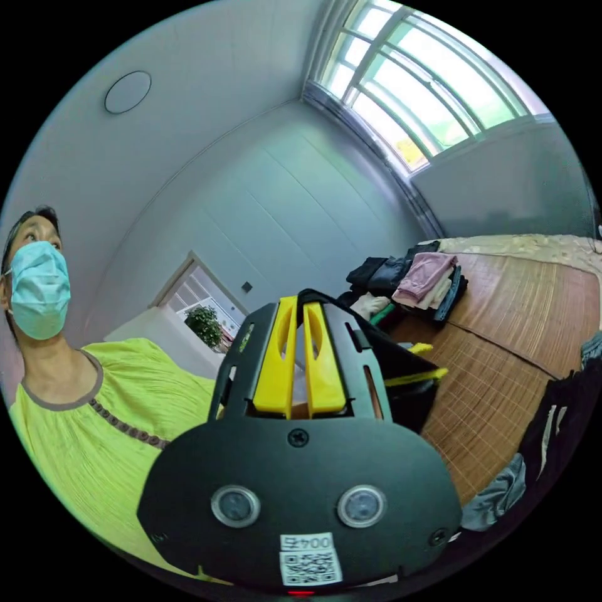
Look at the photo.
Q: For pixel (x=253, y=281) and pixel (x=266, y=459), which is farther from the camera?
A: pixel (x=253, y=281)
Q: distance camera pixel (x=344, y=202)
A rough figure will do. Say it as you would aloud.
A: one hundred seventy-three centimetres
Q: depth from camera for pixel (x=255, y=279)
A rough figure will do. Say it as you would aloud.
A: one hundred seventy-seven centimetres
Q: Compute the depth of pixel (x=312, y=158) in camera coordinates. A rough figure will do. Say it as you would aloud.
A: one hundred fifty-eight centimetres
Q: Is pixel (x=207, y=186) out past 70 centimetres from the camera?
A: yep
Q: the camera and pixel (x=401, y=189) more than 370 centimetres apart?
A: nope
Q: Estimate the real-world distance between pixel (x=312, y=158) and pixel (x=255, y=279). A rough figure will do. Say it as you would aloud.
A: one hundred fifty-three centimetres
